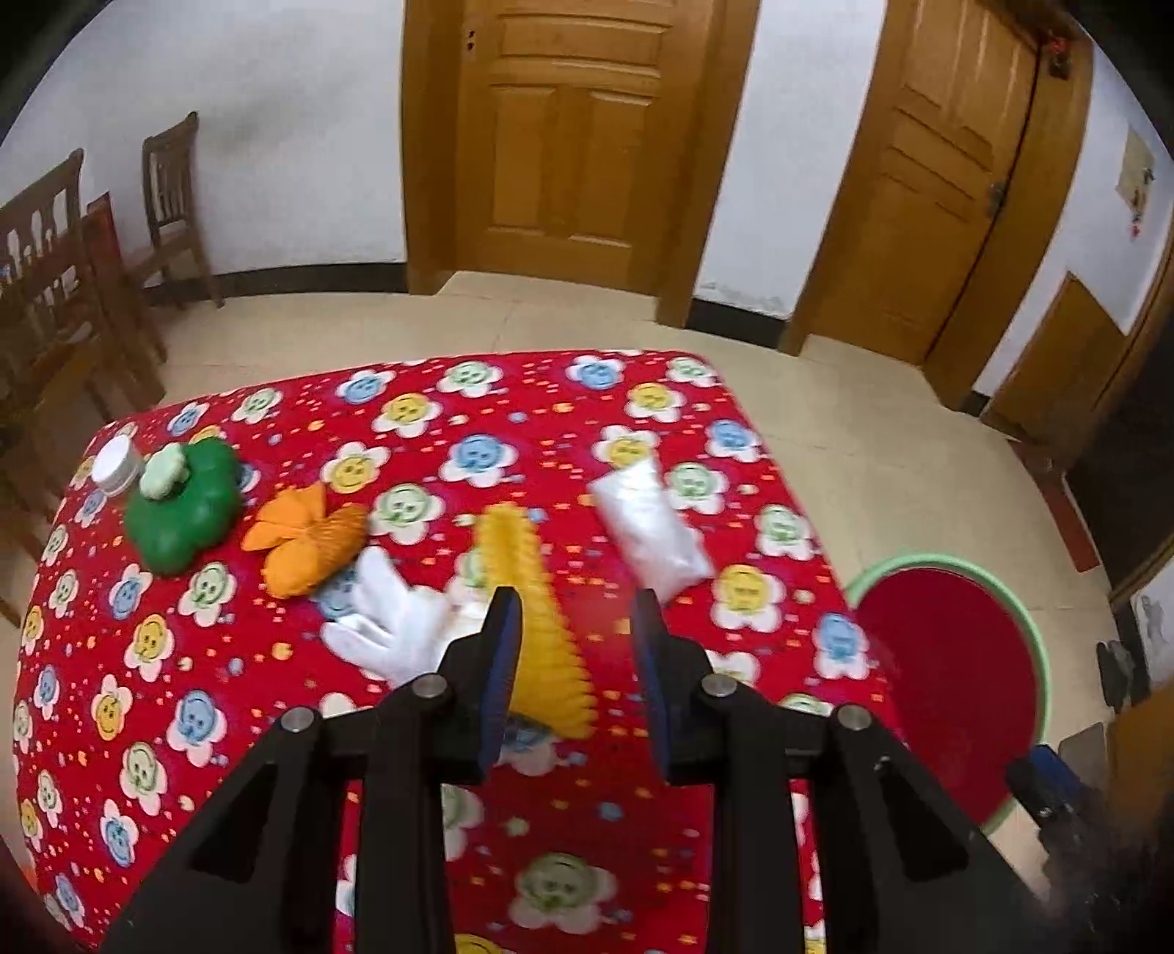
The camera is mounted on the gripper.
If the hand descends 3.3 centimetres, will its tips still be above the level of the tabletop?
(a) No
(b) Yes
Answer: (b)
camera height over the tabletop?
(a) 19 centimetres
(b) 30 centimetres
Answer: (a)
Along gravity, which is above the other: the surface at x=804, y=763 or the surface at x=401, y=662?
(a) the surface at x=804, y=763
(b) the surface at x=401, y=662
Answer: (a)
